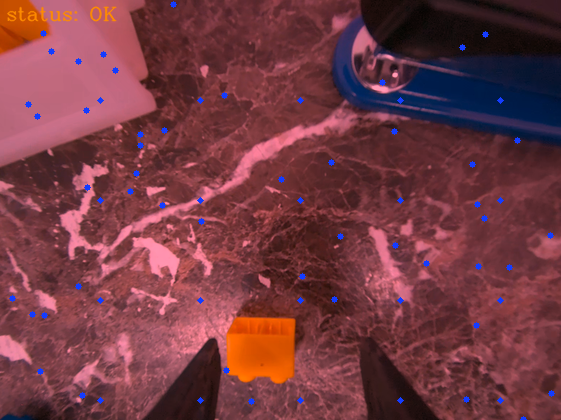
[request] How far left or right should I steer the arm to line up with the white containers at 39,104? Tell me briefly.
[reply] I'd say 3.4 inches left.
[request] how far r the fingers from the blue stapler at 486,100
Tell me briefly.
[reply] 4.9 inches away.
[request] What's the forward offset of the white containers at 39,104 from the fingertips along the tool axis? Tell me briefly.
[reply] About 1.2 inches.
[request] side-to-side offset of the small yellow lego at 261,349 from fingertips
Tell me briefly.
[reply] 0.5 inches left or so.
